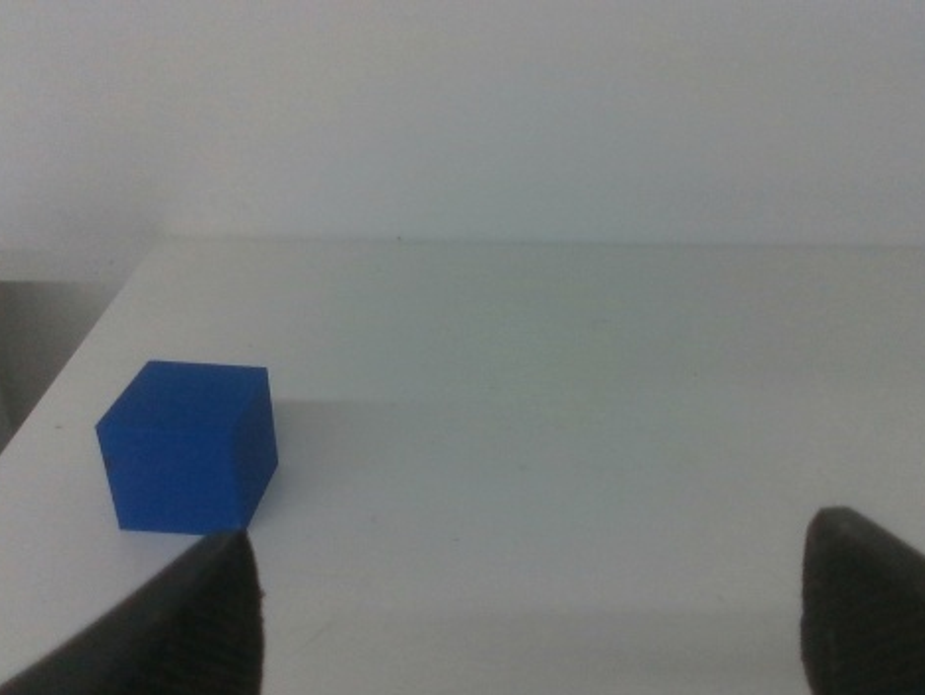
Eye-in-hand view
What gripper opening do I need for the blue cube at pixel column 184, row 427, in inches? Around 2.8 inches, I'd say.
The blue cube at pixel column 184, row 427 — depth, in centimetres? About 34.1 centimetres from the camera.
